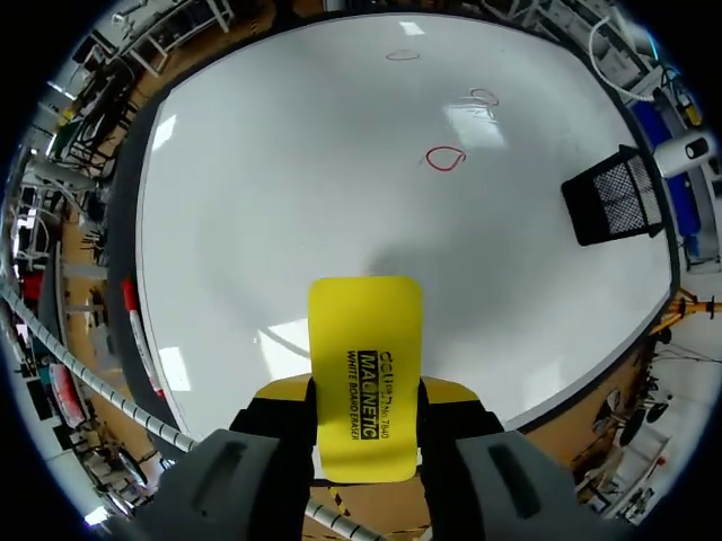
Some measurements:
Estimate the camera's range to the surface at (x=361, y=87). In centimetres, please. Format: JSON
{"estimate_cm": 18.9}

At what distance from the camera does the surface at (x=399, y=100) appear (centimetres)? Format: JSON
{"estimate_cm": 18.7}

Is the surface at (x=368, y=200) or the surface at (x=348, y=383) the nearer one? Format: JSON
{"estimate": "surface at (x=348, y=383)"}

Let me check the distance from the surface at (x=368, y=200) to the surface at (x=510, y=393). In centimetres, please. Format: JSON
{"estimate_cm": 21.6}

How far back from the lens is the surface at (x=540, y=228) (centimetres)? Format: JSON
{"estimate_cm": 17.7}

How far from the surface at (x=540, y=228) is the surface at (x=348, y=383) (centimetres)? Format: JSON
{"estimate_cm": 21.2}

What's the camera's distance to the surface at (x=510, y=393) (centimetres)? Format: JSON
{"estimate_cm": 17.2}

